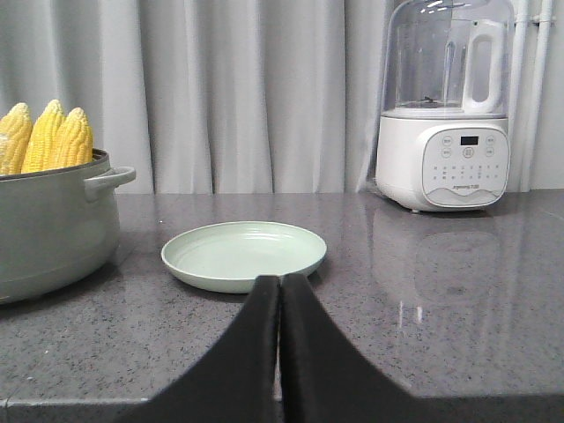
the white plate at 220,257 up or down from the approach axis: down
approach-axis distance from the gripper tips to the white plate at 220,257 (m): 0.38
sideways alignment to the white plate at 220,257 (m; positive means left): +0.07
